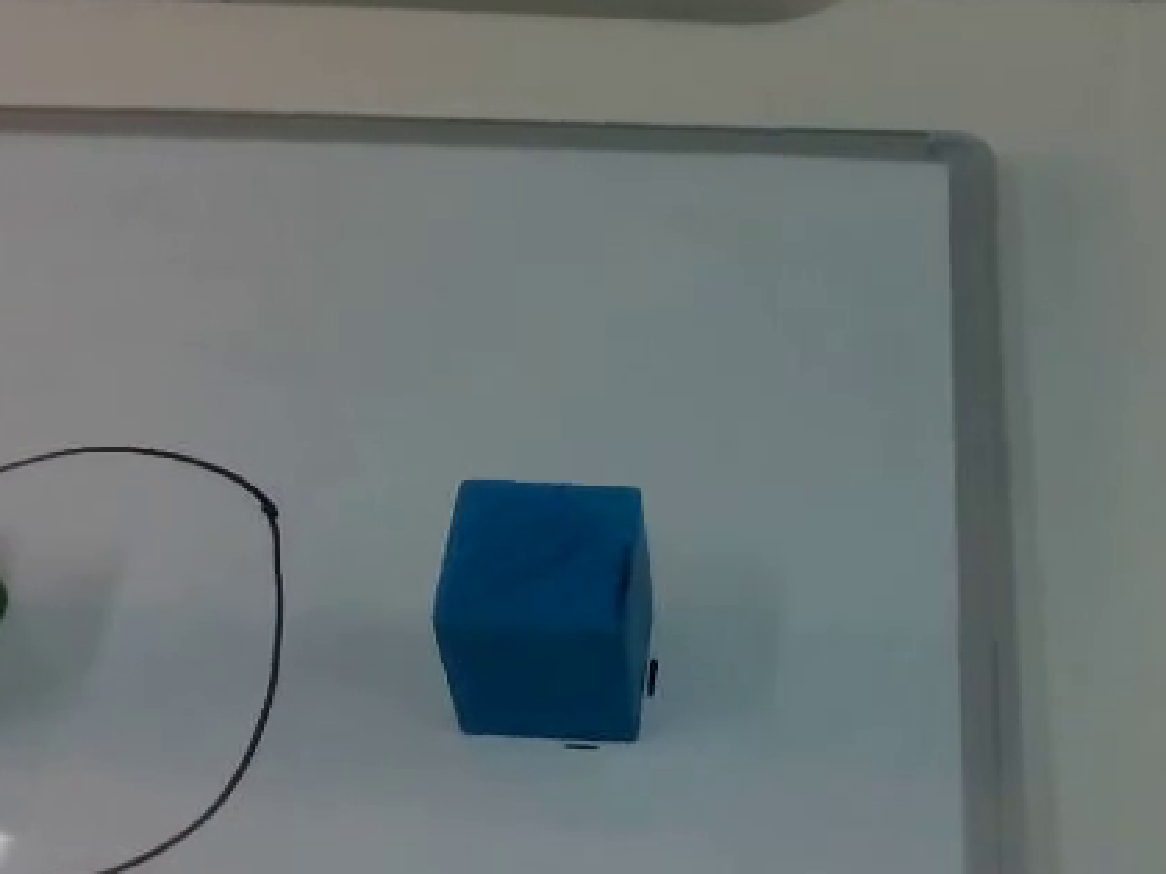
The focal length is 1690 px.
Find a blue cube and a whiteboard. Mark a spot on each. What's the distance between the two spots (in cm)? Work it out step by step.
Blue cube: pixel (545, 586), depth ≈ 43.2 cm
Whiteboard: pixel (367, 317), depth ≈ 57.5 cm
Difference across the image ≈ 12.3 cm
Depth difference = 57.5 − 43.2 = 14.3 cm
Distance = √(difference across the image² + depth difference²) = √(12.3² + 14.3²) = 18.9 cm
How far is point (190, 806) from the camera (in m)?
0.450
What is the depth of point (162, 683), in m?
0.476
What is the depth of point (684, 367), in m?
0.559
